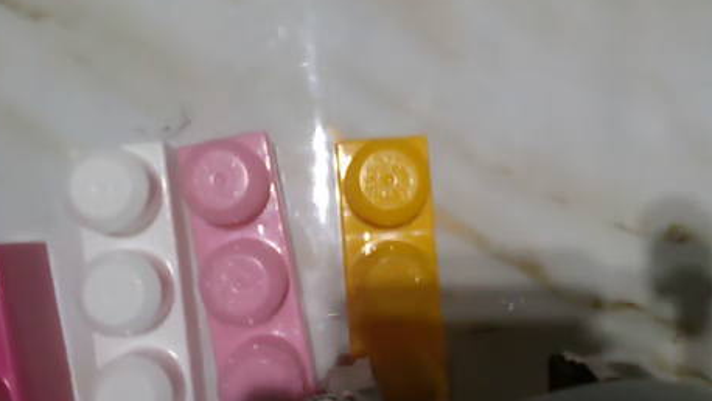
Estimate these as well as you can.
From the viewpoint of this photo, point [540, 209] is 0.255 m away.
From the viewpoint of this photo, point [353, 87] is 0.255 m away.
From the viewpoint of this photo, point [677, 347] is 0.254 m away.
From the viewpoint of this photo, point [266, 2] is 0.255 m away.
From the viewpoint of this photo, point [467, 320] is 0.251 m away.
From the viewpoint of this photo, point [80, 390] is 0.245 m away.
